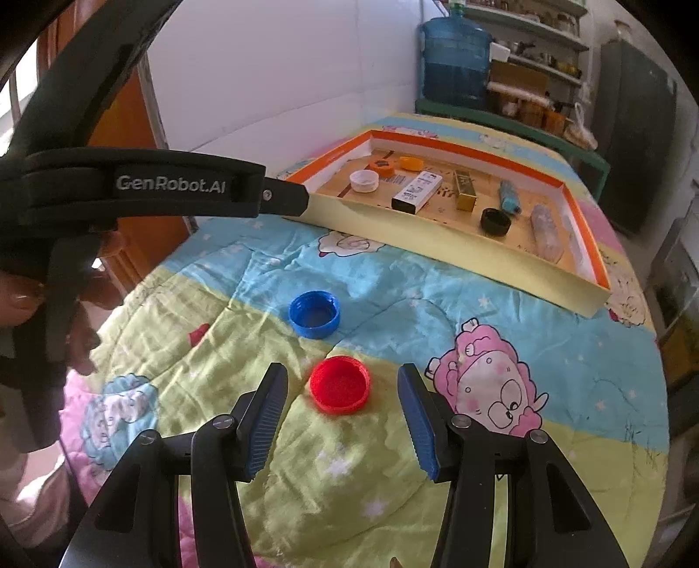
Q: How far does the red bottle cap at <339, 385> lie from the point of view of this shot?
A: about 13.7 cm
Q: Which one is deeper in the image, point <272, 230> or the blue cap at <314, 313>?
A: point <272, 230>
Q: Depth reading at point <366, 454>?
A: about 11.4 cm
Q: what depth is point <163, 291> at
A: about 19.2 cm
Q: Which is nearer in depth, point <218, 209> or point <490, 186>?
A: point <218, 209>
